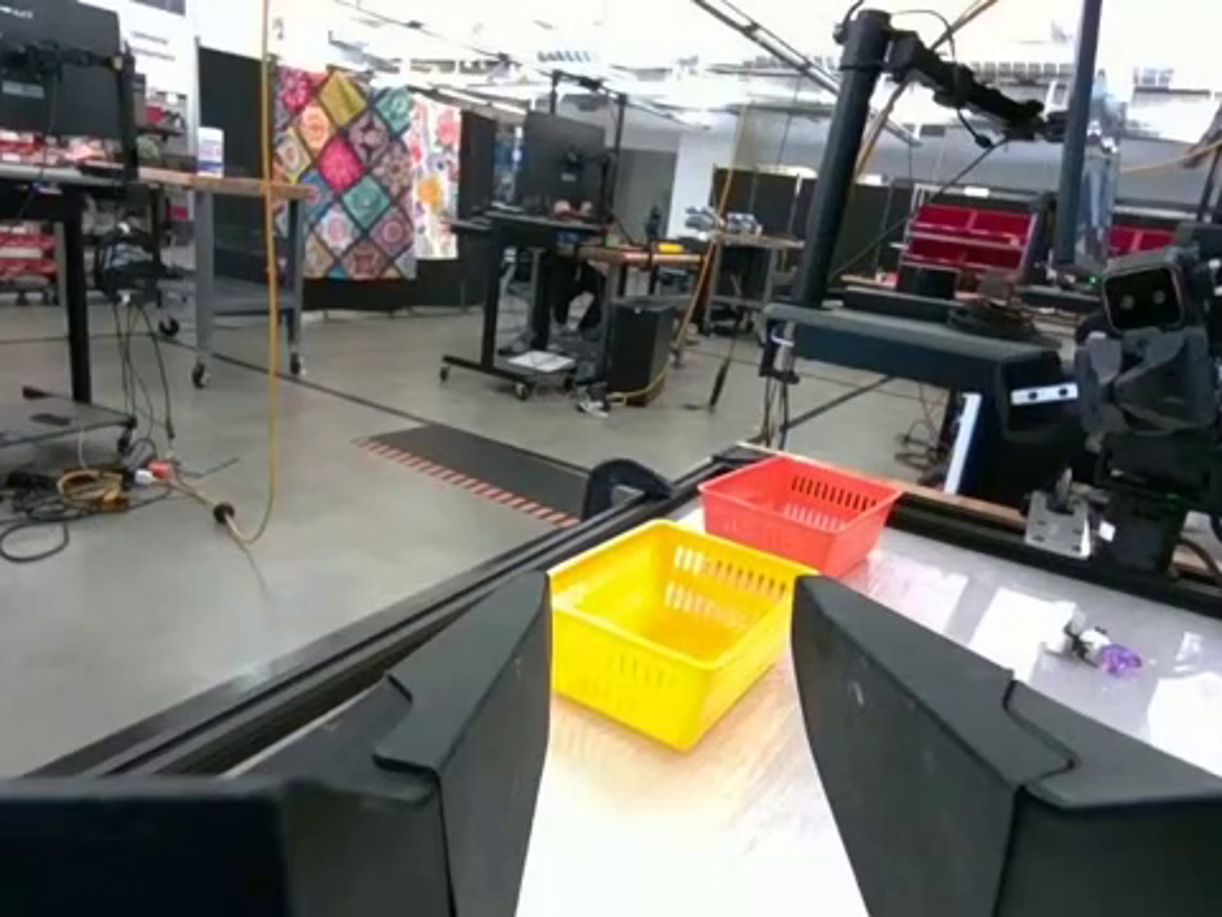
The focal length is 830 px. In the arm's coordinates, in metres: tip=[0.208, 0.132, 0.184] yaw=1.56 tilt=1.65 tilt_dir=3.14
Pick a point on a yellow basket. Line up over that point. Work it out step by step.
Yellow basket: at (675, 597)
Where the gripper would land: below the picture
Error right in the picture ≈ 0.055 m
Error up in the picture ≈ 0.388 m
Picture right, in the arm's axes = (cos(yaw), sin(yaw)) = (cos(1.56), sin(1.56)) = (0.011, 1.000)
Picture up, in the arm's axes = (-sin(yaw), cos(yaw)) = (-1.000, 0.011)
Move = error right × picture right + error up × picture up = 0.055 × (0.011, 1.000) + 0.388 × (-1.000, 0.011) = (-0.387, 0.059) m
Goal = tip + move = (0.208, 0.132) + (-0.387, 0.059) = (-0.179, 0.191) m
Length of the move = √((-0.387)² + 0.059²) = 0.391 m
Already lined up (within 0.02 m)? 0.391 ≥ 0.02, so no
